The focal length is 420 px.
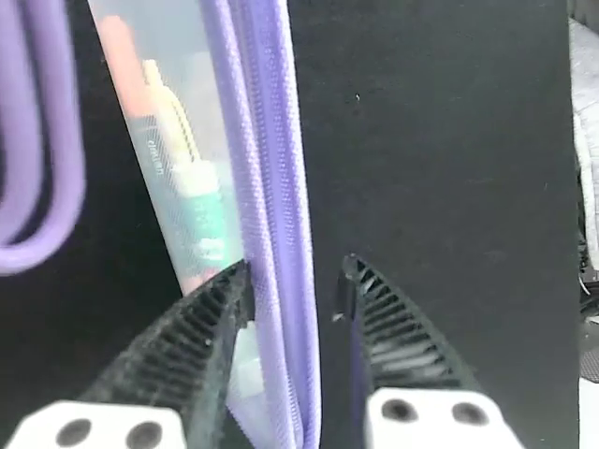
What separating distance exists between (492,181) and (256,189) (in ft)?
0.884

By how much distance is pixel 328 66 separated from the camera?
28.0 centimetres

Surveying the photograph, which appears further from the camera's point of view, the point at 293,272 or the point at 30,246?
the point at 30,246

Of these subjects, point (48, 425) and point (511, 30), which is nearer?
point (48, 425)

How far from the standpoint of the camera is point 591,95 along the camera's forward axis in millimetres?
453

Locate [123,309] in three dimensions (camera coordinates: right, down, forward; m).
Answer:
(-0.094, 0.049, 0.235)

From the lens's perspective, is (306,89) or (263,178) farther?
(306,89)

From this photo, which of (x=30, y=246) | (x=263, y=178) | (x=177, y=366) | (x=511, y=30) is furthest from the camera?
(x=511, y=30)

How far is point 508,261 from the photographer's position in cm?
35.2

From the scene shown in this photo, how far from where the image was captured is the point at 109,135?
0.229 m

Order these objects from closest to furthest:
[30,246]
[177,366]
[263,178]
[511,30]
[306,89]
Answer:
[177,366], [263,178], [30,246], [306,89], [511,30]

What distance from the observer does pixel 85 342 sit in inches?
9.02

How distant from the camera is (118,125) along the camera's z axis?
229 mm

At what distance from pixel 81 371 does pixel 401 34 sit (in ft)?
0.967

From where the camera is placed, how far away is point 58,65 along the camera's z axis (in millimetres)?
216

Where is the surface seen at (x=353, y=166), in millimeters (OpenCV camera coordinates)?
(41, -37, 291)

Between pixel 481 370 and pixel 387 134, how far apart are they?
20.8 cm

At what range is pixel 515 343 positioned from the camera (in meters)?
0.360

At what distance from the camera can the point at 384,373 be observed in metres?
0.091

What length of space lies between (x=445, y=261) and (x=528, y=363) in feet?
0.433

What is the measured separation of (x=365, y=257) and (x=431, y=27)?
6.88 inches

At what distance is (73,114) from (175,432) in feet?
0.646

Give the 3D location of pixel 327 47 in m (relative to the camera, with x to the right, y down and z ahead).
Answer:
(0.022, -0.113, 0.279)
